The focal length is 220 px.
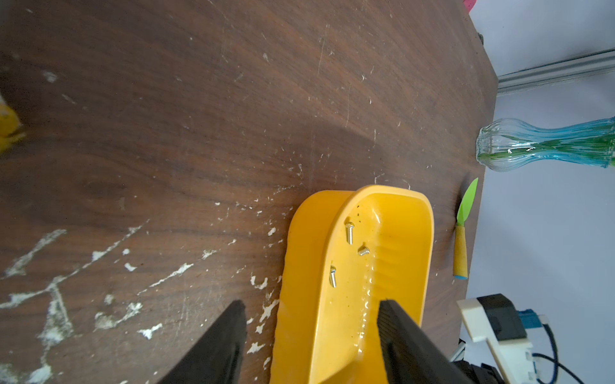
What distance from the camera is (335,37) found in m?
0.21

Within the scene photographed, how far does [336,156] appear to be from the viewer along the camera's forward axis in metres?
0.22

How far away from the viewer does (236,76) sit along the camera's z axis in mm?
152

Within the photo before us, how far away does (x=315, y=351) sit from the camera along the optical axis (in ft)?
0.48

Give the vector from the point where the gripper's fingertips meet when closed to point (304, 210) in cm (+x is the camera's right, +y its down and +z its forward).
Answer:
(-0.5, -3.4, 9.0)

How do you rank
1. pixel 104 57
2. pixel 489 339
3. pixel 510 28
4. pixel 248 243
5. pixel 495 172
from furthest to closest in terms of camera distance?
pixel 495 172
pixel 510 28
pixel 489 339
pixel 248 243
pixel 104 57

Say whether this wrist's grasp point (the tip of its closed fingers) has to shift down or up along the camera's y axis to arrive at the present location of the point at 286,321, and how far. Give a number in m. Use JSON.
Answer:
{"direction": "down", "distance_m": 0.051}

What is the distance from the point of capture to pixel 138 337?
0.430 feet

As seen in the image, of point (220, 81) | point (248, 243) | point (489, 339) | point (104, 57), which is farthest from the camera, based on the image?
point (489, 339)

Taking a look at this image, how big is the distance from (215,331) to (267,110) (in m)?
0.14

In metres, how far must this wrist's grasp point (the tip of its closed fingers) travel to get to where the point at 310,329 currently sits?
0.07

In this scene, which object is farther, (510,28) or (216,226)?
(510,28)

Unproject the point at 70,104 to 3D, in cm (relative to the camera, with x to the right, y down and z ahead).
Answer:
(-11.7, -3.9, 10.5)

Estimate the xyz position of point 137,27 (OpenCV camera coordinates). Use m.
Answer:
(-0.094, -0.083, 0.117)

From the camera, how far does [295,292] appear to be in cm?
17.0

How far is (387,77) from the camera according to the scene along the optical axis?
26.5 centimetres

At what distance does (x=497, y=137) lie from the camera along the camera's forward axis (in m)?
0.48

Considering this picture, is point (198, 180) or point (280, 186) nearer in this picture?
point (198, 180)

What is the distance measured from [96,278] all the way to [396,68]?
0.33 meters

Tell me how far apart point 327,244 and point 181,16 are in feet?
0.52

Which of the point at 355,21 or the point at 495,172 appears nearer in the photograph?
the point at 355,21

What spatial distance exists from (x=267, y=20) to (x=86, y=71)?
116 mm

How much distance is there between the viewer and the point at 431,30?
0.32m

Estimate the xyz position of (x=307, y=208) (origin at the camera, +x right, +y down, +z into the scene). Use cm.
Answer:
(-0.2, 1.5, 18.3)

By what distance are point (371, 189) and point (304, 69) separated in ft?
0.37

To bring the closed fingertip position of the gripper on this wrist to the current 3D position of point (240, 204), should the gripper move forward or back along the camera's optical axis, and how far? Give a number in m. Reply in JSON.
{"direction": "forward", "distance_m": 0.068}

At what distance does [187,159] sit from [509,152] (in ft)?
2.02
